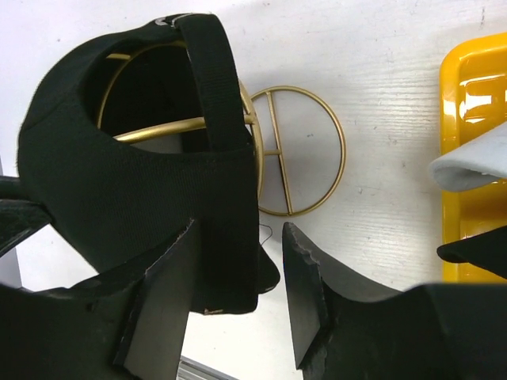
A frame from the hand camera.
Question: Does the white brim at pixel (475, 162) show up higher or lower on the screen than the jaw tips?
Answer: Higher.

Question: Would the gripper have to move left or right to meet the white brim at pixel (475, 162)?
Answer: Right.

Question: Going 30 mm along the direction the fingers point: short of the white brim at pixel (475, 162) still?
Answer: No.

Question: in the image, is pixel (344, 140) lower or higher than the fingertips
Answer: Higher.

